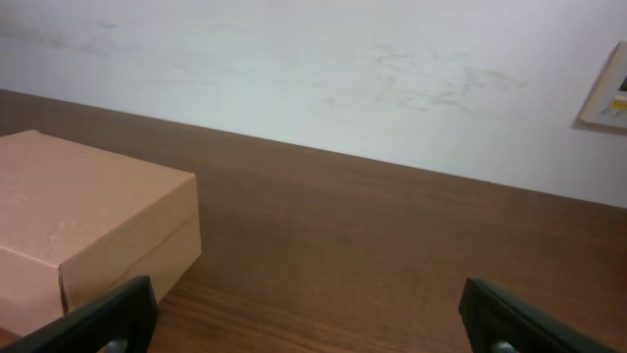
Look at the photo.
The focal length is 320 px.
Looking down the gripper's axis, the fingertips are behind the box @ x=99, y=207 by 0.128 metres.
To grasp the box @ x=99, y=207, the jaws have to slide left.
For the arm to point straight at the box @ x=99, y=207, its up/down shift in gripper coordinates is 0.046 metres down.
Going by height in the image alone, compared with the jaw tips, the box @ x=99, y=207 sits higher.
